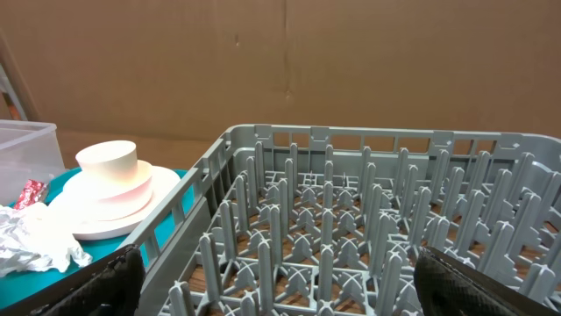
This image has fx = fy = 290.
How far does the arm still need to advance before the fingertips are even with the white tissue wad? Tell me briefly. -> About 7.1 inches.
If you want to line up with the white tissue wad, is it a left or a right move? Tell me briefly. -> Left for the white tissue wad.
